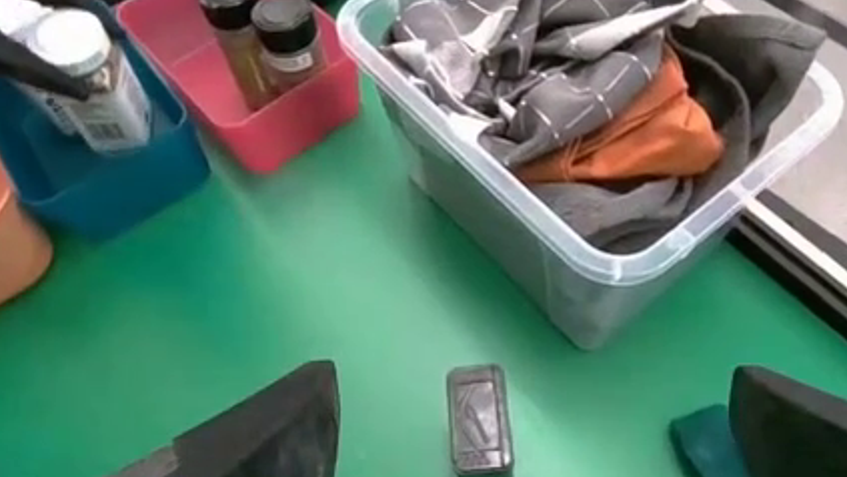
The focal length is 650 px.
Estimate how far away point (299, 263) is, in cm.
48.9
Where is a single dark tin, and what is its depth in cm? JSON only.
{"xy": [479, 429], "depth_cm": 33.6}
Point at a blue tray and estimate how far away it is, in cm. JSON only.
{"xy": [131, 175], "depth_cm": 47.3}
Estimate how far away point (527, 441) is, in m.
0.416
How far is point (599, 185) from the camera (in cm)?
36.7
